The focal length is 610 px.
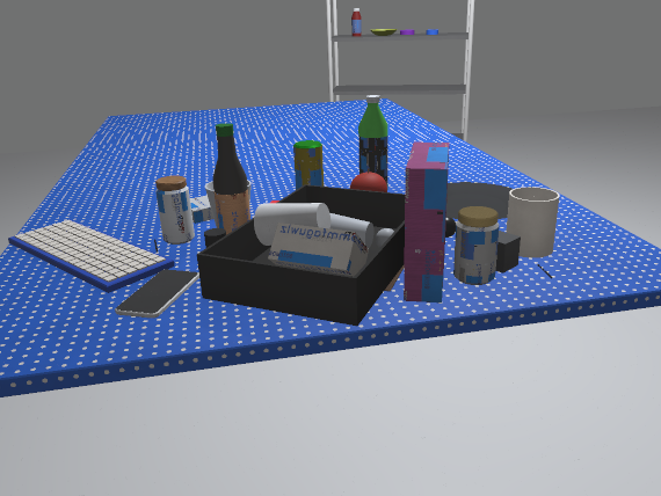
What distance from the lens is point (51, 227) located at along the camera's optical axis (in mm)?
1236

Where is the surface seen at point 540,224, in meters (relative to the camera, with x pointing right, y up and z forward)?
(0.359, 0.041, 1.031)

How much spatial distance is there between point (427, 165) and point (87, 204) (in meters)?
0.900

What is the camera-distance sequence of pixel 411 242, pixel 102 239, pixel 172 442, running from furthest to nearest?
pixel 172 442
pixel 102 239
pixel 411 242

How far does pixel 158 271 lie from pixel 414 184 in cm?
47.7

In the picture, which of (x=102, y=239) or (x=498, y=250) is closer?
(x=498, y=250)

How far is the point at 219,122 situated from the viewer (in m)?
2.300

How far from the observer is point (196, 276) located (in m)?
1.018

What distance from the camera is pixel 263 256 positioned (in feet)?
3.586

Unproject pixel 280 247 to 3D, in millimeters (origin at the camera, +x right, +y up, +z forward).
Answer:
(-79, 1, 955)

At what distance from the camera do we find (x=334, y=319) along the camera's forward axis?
87.0 centimetres

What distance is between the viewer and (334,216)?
3.581 ft

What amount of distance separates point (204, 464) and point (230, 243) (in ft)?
2.932

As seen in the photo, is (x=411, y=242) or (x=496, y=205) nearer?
(x=411, y=242)

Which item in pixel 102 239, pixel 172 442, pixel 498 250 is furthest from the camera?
pixel 172 442

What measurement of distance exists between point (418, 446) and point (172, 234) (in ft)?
3.103

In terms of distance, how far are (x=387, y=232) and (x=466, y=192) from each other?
388 millimetres

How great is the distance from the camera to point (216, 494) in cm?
154.6

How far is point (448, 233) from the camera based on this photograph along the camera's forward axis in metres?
1.138

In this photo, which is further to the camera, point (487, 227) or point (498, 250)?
point (498, 250)

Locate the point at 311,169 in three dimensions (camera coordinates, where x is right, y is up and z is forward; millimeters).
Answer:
(-43, 177, 1381)

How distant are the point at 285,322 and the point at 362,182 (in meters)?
0.497

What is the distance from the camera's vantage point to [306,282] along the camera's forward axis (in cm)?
86.5
